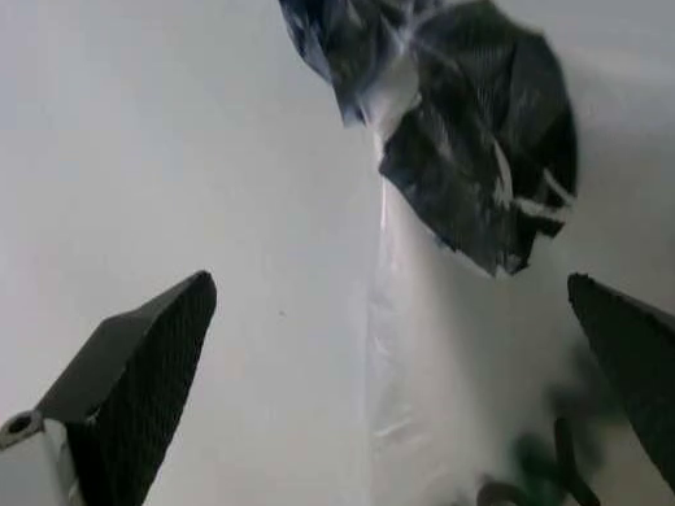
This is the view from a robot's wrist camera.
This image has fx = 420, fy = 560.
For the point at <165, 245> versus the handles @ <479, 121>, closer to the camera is the handles @ <479, 121>.
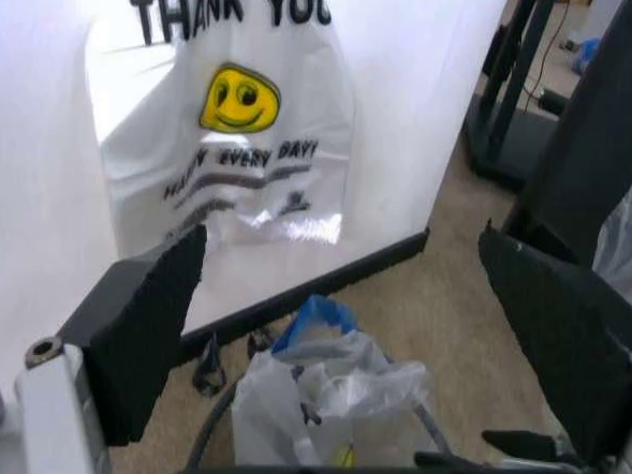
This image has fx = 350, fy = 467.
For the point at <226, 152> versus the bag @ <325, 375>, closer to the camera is the bag @ <325, 375>.
